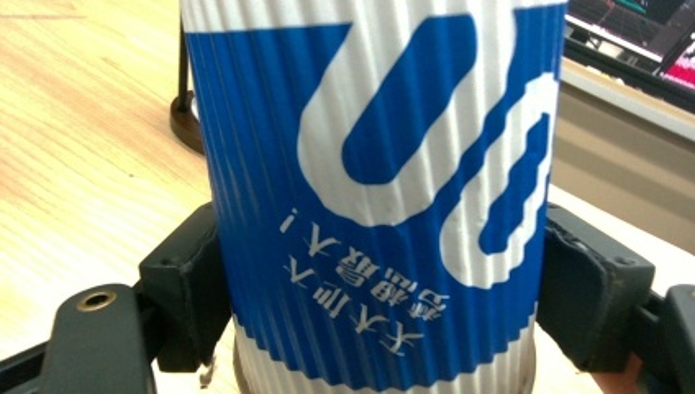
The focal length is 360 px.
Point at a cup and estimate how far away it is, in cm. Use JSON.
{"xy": [377, 189], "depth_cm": 4.8}
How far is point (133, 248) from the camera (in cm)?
17.5
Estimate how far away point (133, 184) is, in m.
0.208
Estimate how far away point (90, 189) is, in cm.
19.5
